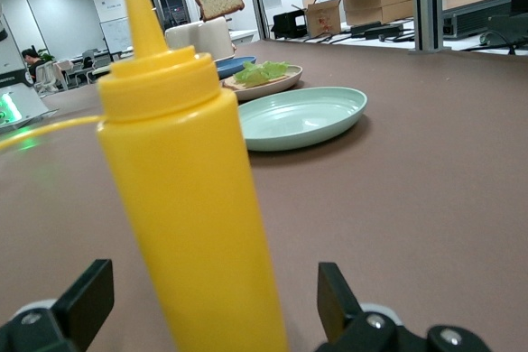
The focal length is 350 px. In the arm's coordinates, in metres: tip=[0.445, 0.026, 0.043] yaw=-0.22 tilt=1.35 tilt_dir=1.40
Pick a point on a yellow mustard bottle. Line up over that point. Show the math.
Yellow mustard bottle: at (190, 212)
Where the gripper would land: (242, 343)
Gap right in the image: about 0.007 m (measured parallel to the ground, though from here the point appears left of the landing spot)
Gap up in the image: about -0.041 m (measured parallel to the ground, though from here the point appears above the landing spot)
Image right, in the arm's axes = (cos(yaw), sin(yaw)) = (cos(-0.22), sin(-0.22)) = (0.976, -0.218)
Image up, in the arm's axes = (-sin(yaw), cos(yaw)) = (0.218, 0.976)
Move = gap right * image right + gap up * image up = 0.007 * (0.976, -0.218) + (-0.041) * (0.218, 0.976) = (-0.002, -0.042) m
Target = tip + move = (0.445, 0.026) + (-0.002, -0.042) = (0.443, -0.016) m
Distance to move = sqrt((-0.002)^2 + (-0.042)^2) = 0.042 m
Lined up to begin with (within 0.02 m)? 0.042 >= 0.02, so no
